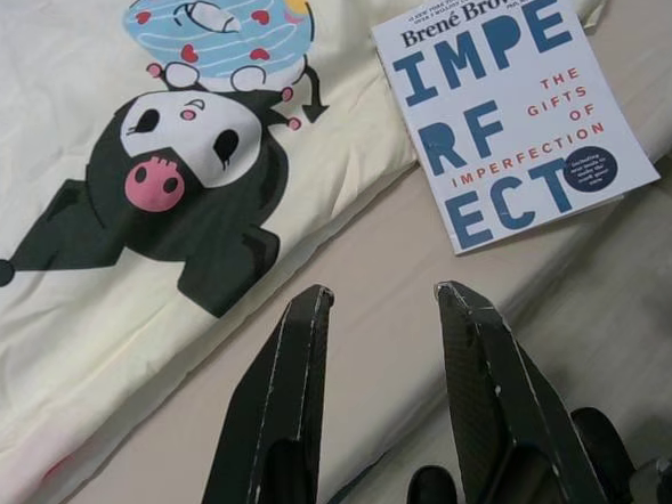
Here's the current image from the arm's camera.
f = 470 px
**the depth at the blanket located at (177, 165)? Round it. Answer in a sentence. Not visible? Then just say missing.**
It's about 31 centimetres away.

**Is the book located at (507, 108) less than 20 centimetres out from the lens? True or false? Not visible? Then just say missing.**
False.

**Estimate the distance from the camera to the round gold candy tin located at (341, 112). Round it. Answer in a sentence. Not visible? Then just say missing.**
missing

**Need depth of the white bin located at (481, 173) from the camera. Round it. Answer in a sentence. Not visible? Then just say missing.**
missing

